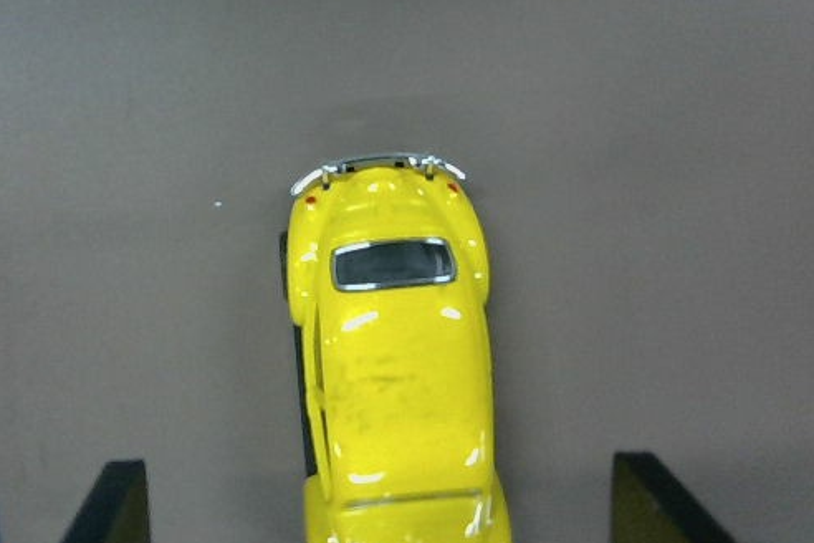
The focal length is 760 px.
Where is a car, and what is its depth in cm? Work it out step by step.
Location: (386, 262)
Edges: (300, 384), (492, 369)
Span in the image = sqrt((492 - 300)^2 + (384 - 369)^2) = 193 px
Physical span: about 4.2 cm
Distance from the camera = focal length * physical span / span in the image = 760 * 4.2 / 193 = 16.5 cm
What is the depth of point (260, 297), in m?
0.193
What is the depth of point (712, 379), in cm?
19.4
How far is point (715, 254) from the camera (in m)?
0.193
